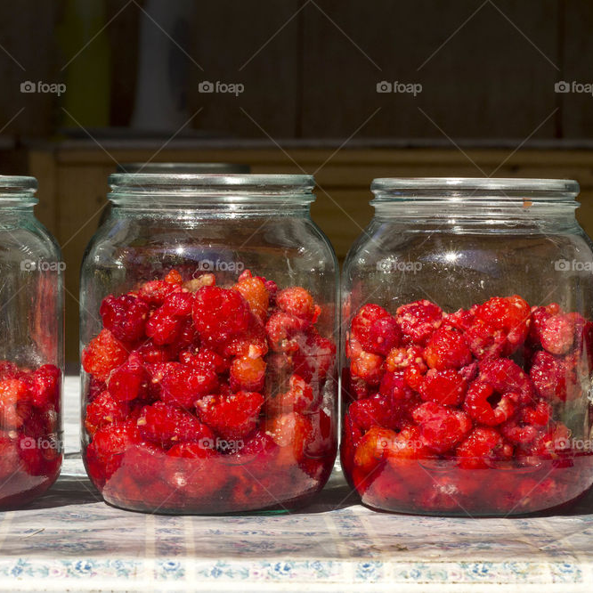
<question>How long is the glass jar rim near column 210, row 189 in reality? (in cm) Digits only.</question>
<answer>8.2</answer>
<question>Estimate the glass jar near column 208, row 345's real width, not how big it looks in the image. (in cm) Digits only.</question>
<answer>10.1</answer>
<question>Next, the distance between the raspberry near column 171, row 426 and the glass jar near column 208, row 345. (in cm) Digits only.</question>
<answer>3.5</answer>
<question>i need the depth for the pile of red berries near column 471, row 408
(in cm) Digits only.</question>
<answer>64.0</answer>
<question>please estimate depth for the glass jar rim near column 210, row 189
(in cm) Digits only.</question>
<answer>67.0</answer>
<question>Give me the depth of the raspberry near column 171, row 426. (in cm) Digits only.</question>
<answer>64.0</answer>
